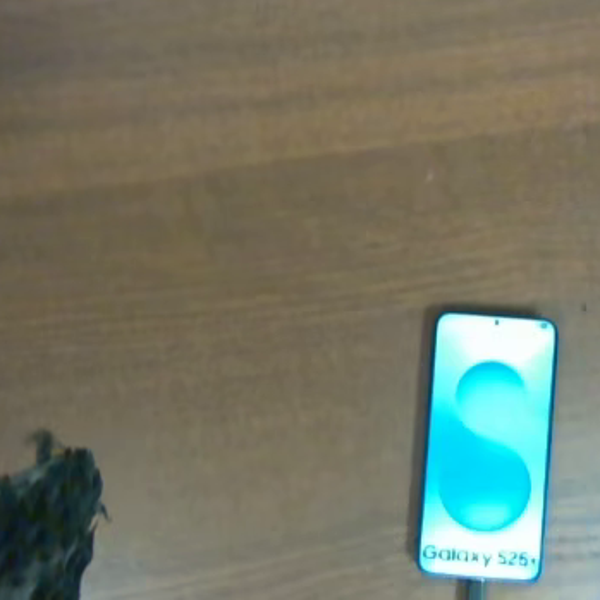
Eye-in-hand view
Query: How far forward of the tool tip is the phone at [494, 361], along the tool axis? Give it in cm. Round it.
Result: I'd say 22 centimetres.
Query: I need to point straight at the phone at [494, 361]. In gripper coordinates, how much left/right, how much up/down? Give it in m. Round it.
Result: Move 0.08 metres right and 0.12 metres down.
